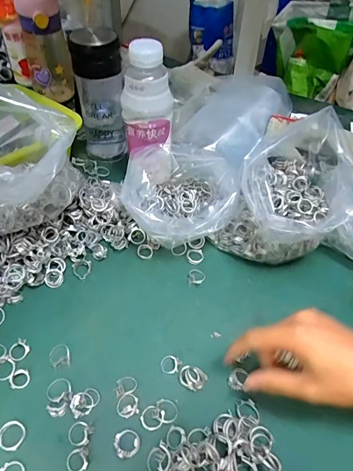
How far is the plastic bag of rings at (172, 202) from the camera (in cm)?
47.4
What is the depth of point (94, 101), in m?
0.52
